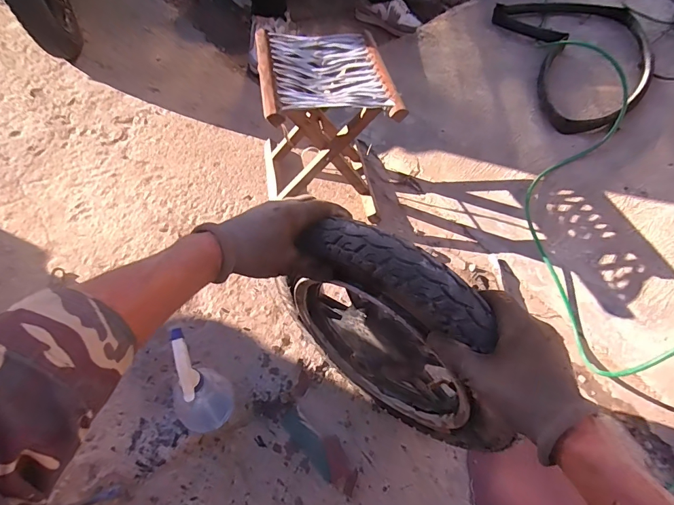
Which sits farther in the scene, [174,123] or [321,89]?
[174,123]

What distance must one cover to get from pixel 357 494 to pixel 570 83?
1131 millimetres

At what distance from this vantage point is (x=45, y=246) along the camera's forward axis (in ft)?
2.543

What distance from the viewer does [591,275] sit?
79.1cm

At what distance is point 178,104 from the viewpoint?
1084 mm

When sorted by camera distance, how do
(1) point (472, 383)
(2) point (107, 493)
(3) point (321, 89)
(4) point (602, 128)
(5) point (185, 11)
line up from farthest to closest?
(5) point (185, 11)
(4) point (602, 128)
(3) point (321, 89)
(2) point (107, 493)
(1) point (472, 383)

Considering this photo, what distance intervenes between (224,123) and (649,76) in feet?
3.808

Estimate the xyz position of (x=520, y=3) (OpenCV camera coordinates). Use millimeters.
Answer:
(611, -827, 1269)

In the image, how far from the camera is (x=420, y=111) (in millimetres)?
1042

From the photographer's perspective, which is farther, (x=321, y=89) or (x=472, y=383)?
(x=321, y=89)

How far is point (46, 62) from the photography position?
112.4cm

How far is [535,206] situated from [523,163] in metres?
0.121

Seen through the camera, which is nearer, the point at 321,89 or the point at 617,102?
the point at 321,89

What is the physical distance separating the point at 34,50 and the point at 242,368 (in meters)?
1.205

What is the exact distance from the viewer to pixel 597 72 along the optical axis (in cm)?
104.0

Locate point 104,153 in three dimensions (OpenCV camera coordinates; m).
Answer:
(-0.576, -0.247, 0.949)

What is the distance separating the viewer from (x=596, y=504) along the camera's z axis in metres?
0.273

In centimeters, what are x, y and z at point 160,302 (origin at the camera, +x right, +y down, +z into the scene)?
(-15.1, 4.3, 32.8)

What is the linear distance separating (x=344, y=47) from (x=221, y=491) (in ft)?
2.712

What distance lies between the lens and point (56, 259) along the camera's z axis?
0.762 m

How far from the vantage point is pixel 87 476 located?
1.829 feet

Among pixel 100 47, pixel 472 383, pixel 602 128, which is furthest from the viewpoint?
pixel 100 47

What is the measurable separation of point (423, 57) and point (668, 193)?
0.725 m
